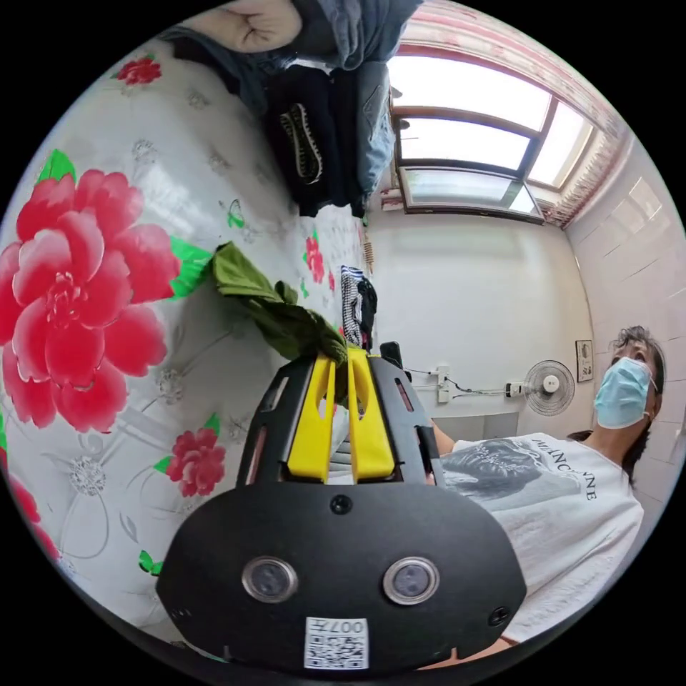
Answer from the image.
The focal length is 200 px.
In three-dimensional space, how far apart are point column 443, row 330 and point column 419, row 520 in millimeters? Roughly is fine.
1967 millimeters
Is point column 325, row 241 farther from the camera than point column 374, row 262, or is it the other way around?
point column 374, row 262
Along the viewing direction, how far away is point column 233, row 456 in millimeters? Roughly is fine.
215 millimeters
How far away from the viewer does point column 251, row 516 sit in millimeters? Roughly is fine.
41 millimeters
